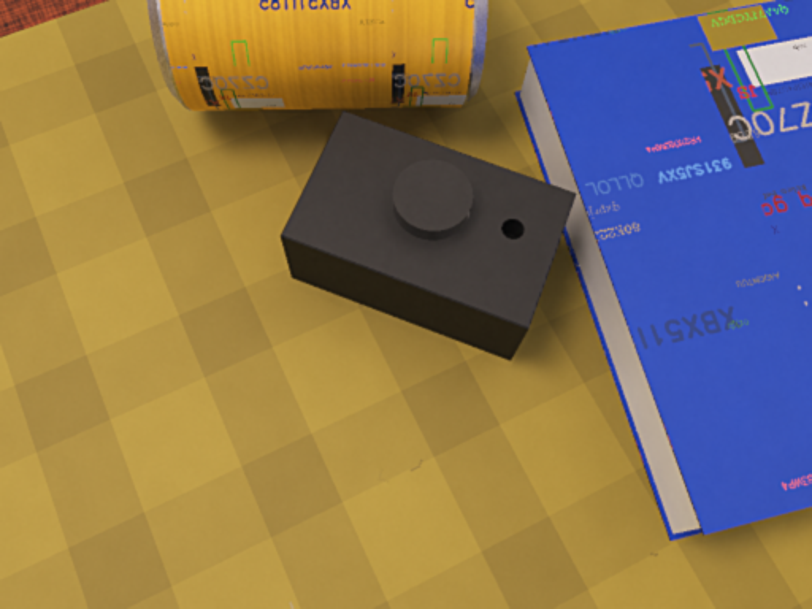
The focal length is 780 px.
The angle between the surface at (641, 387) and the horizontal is 87 deg.
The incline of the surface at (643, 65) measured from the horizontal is 0 deg.
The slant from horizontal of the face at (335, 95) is 81 deg.
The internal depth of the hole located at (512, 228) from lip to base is 1.1 cm.
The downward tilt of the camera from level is 69 deg.
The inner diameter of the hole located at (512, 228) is 0.8 cm.
